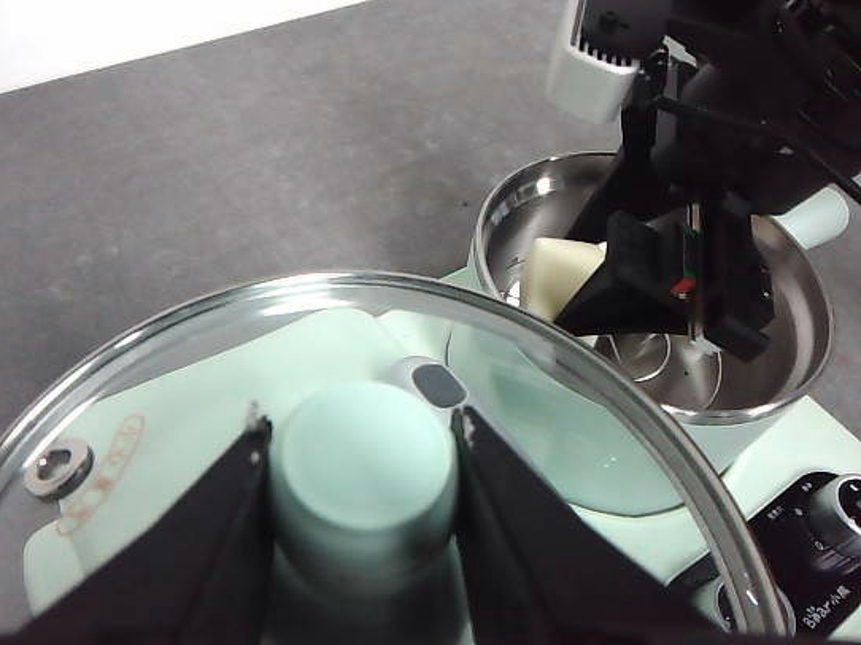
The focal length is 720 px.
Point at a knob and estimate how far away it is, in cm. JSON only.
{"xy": [834, 509], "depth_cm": 32.5}
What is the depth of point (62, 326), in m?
0.449
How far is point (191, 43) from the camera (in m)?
0.668
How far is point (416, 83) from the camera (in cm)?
64.7
